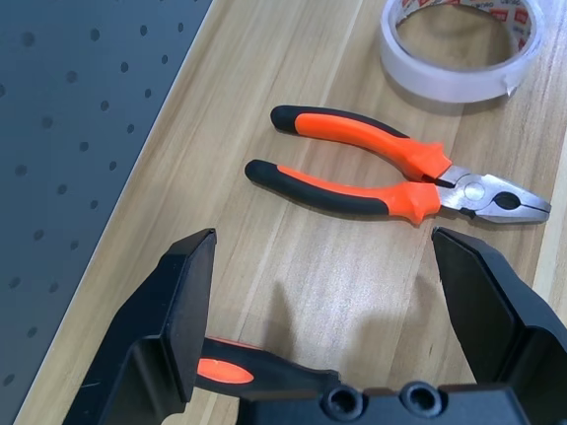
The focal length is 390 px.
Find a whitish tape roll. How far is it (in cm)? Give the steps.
Location: (424, 78)
Edge pixels: (381, 47), (539, 47)
Size in the image = 539 − 381 = 158 px
Real size ≈ 8.5 cm
Depth = focal length × real size ÷ size in the image = 390 × 8.5 ÷ 158 = 21.0 cm
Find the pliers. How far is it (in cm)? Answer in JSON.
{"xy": [489, 198], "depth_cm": 20.5}
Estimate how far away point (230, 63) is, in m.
0.250
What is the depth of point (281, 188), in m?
0.222
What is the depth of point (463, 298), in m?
0.110
